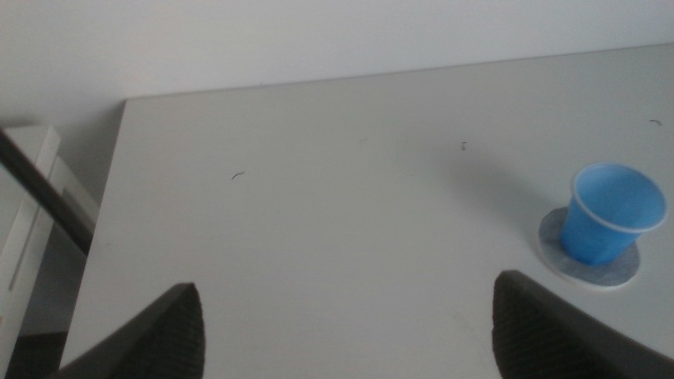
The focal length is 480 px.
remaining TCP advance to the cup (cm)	26.5
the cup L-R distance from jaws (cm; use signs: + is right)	22.7
